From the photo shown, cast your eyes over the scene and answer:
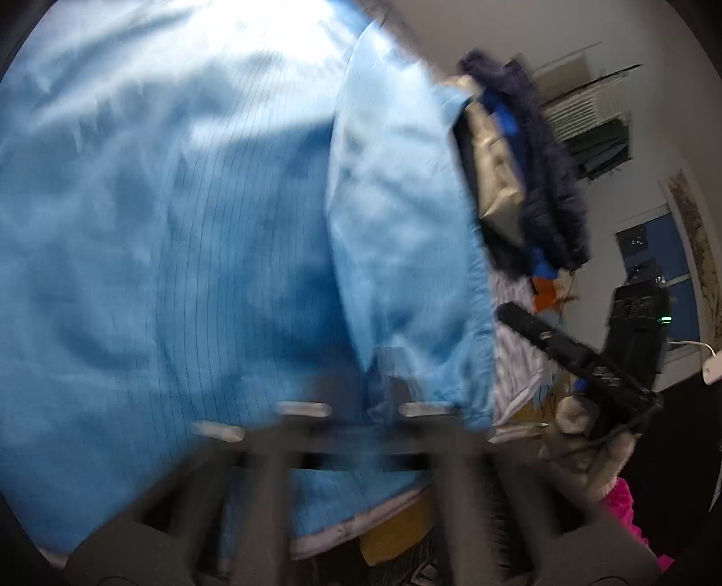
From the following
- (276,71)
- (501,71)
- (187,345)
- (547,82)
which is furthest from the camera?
(547,82)

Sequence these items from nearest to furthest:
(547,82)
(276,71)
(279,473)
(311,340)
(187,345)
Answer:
(279,473)
(187,345)
(311,340)
(276,71)
(547,82)

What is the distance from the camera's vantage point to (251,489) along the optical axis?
48 millimetres

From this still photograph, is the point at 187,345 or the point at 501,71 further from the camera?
the point at 501,71

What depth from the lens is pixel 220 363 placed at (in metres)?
0.107

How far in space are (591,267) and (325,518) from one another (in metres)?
3.527

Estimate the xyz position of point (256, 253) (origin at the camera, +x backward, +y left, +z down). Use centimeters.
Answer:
(-13.2, 5.3, -1.5)

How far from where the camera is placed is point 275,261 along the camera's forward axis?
138 millimetres

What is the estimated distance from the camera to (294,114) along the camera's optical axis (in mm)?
173

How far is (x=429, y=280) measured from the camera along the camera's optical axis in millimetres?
158

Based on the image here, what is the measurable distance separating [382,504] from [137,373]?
0.154 metres

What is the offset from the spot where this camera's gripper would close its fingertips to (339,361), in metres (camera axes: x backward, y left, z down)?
(-0.018, 0.012, 0.009)

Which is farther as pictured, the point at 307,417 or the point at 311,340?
the point at 311,340

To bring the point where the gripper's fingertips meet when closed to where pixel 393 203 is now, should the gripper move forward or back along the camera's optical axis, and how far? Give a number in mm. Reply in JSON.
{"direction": "forward", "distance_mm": 42}

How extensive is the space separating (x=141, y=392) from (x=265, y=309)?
2.83 inches

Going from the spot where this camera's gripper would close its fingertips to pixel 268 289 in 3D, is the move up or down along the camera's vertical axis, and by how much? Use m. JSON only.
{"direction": "up", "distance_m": 0.032}

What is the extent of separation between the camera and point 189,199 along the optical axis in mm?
113

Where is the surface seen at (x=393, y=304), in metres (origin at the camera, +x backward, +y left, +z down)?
(-0.151, -0.017, 0.012)

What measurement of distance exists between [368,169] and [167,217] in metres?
0.132

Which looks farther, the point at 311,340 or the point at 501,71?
the point at 501,71

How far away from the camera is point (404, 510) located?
0.457 ft

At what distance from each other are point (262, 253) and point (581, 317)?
347.2 cm

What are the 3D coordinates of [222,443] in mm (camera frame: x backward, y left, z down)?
(-61, 39, 45)

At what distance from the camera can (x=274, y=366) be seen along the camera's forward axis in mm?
124

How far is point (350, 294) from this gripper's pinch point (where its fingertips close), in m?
0.032

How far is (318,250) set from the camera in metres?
0.158

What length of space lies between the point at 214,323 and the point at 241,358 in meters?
0.020
